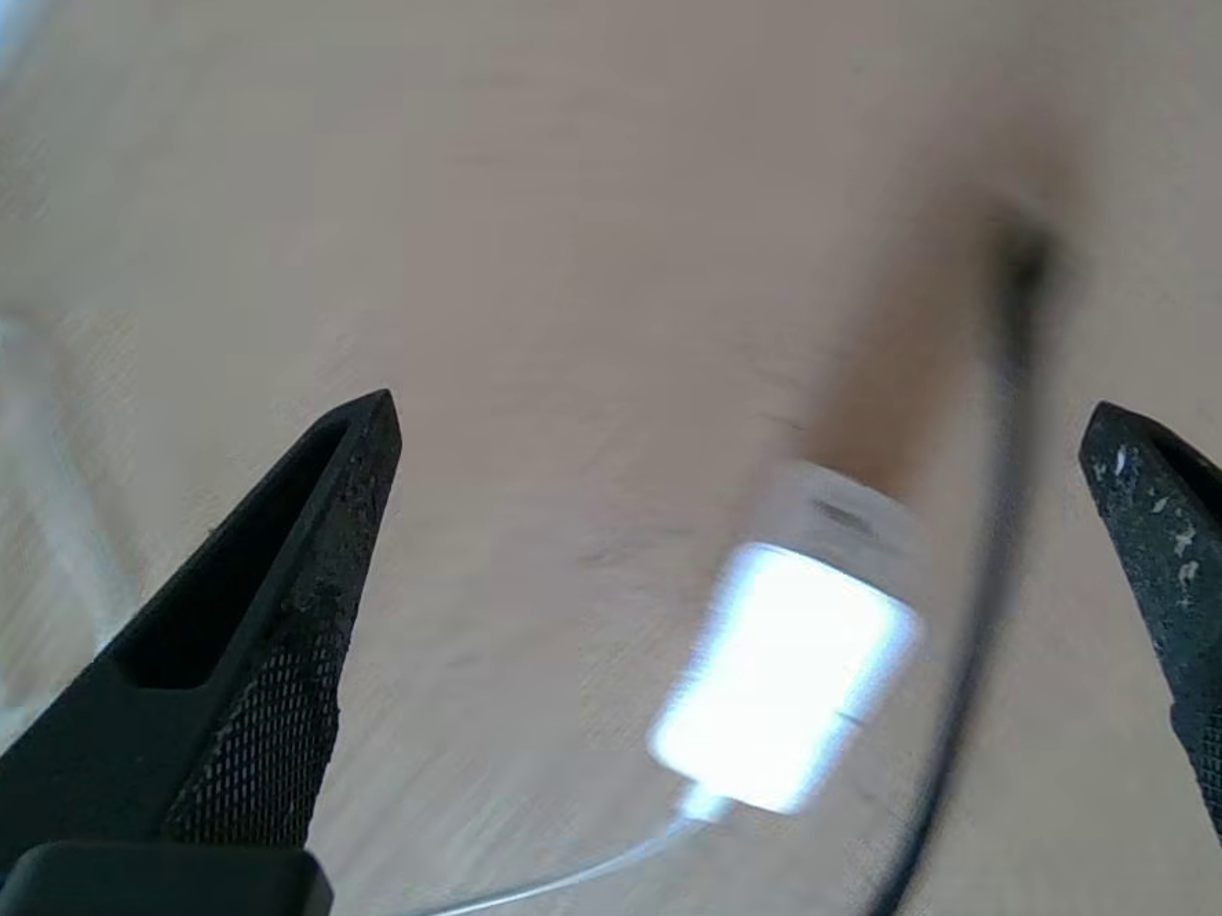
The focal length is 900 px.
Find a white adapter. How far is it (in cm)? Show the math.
Location: (810, 634)
Endpoints: (728, 797), (874, 490)
Span in the image = sqrt((874 - 728)^2 + (797 - 490)^2) = 340 px
Physical span ≈ 8.4 cm
Depth = focal length * physical span / span in the image = 900 * 8.4 / 340 = 22.2 cm
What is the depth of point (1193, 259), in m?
0.201
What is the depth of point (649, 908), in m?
0.228
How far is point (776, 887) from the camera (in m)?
0.224
